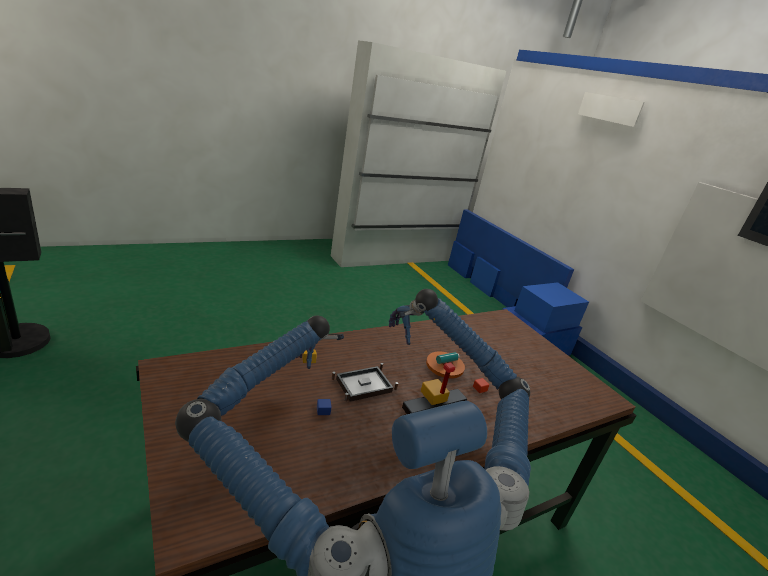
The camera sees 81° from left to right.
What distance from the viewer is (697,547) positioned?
8.081 feet

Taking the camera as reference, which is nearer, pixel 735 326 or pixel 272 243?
pixel 735 326

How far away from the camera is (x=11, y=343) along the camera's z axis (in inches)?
112.66

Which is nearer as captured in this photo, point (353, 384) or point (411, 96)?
point (353, 384)

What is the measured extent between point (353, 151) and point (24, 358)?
3108 millimetres

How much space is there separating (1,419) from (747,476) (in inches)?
179.43

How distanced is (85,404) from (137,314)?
3.312 feet

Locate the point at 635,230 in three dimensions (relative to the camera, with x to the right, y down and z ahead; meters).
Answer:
(2.007, -0.459, 3.558)

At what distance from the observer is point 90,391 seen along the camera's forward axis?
271.2cm

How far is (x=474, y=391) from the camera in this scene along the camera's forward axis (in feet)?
6.476

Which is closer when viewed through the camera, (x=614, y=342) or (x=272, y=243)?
(x=614, y=342)

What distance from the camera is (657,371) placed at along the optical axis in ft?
11.466

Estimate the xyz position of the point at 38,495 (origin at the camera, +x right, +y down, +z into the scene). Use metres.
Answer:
(-1.622, 0.974, 2.094)

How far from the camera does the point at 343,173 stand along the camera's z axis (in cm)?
464.9

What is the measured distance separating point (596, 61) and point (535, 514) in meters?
3.522

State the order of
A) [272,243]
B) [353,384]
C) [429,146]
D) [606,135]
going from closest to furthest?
[353,384] < [606,135] < [429,146] < [272,243]

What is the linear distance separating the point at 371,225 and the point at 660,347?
112.24 inches

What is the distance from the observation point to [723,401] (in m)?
3.113

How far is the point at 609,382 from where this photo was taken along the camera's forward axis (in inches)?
148.77

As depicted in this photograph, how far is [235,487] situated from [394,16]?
493.6 centimetres

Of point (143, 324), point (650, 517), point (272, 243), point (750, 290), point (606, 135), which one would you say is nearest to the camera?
point (650, 517)

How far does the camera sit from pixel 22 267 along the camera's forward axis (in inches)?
149.78

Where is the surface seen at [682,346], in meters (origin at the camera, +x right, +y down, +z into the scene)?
(2.222, 0.435, 3.319)
